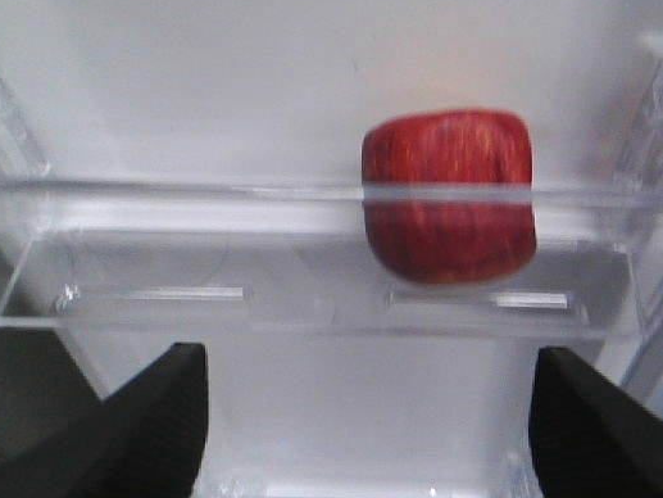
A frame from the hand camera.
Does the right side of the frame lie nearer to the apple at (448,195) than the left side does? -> yes
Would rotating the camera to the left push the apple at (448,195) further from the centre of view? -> yes
